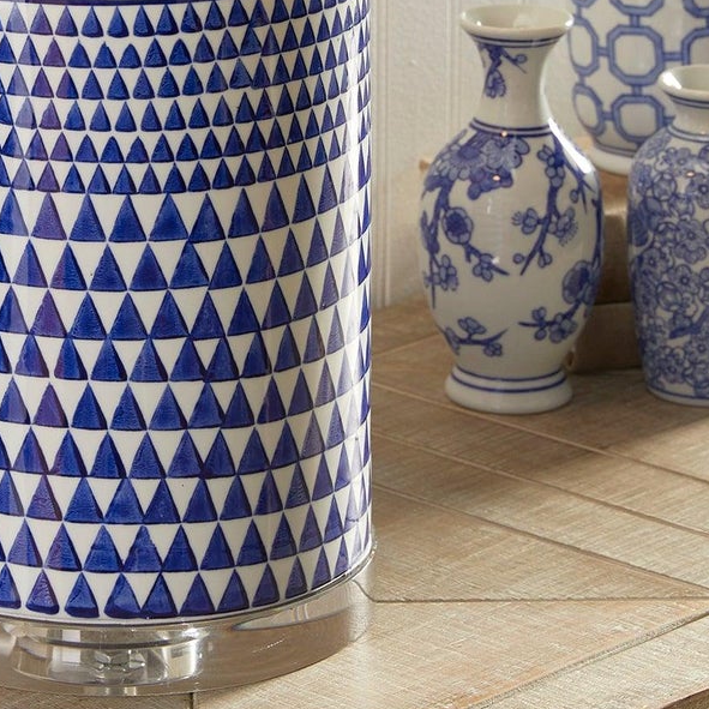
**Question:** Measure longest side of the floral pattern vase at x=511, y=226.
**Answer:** about 0.6 ft

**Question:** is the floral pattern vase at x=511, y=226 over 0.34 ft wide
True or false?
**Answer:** false

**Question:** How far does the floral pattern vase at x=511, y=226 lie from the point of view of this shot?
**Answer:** about 5.3 ft

